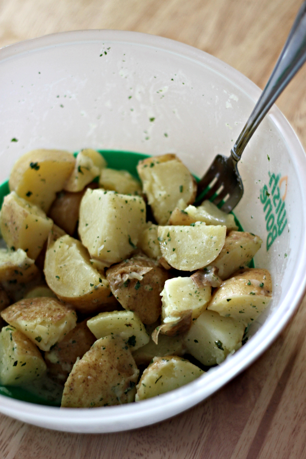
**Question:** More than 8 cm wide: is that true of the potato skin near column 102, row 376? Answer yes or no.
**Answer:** No.

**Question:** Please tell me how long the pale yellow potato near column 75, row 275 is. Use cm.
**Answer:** 4.4 cm.

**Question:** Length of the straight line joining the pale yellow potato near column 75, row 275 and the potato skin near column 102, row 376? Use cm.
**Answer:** 5.5 cm.

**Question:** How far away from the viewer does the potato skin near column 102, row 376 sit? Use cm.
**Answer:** 27.1 cm.

